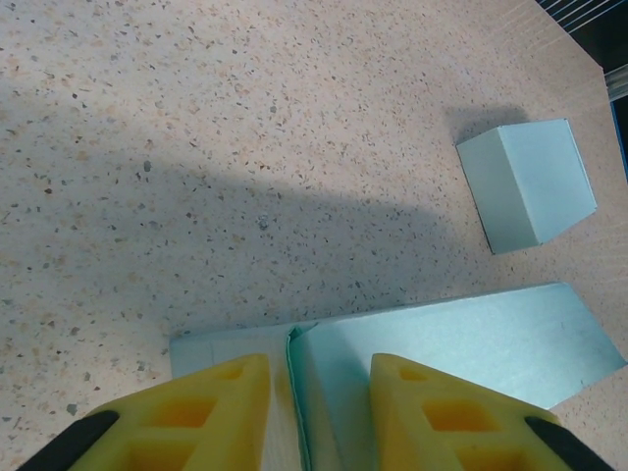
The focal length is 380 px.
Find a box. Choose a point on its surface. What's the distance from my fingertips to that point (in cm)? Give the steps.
Where the fingertips would meet: pixel (319, 375), depth ≈ 9.3 cm
Box: pixel (524, 169), depth ≈ 31.4 cm
Ahead = object depth − fingertip depth = 31.4 − 9.3 = 22.1 cm
Right of the fingertips ≈ 17.3 cm
Down from the fingertips ≈ -8.9 cm
Distance = √(ahead² + right² + down²) = √(22.1² + 17.3² + (-8.9)²) = 29.4 cm
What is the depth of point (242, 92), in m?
0.219
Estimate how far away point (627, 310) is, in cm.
49.0
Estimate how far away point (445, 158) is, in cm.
32.4
